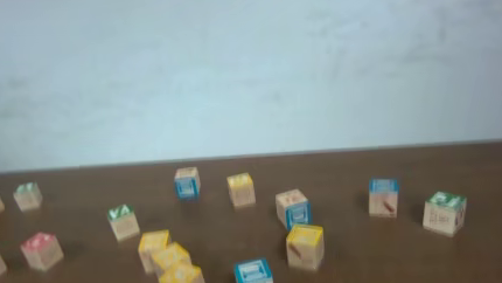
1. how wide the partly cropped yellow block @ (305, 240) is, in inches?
1.5 inches
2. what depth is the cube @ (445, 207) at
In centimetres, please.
39.4 centimetres
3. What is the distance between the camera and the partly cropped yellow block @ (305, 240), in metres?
0.378 metres
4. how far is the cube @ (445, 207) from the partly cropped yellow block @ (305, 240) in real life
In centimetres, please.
15.4 centimetres
